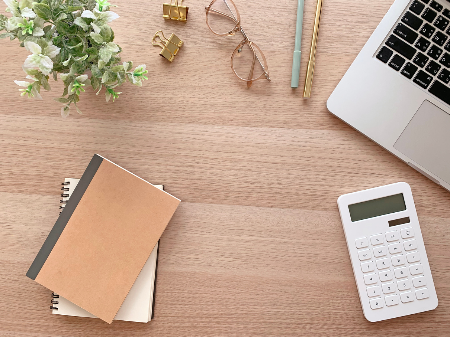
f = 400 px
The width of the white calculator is 9.7 cm.
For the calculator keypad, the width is 7.9 cm.
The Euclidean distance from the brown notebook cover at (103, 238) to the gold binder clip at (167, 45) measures 27.5 cm.
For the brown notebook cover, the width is 12.8 cm.
